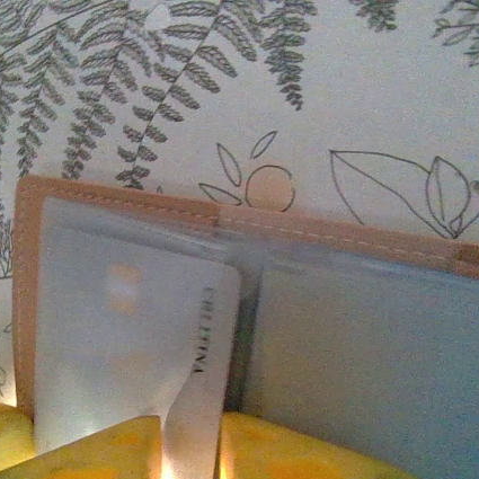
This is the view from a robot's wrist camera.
offset from gripper axis to the card holder near <389, 344> = 3.3 cm right, 2.9 cm up.
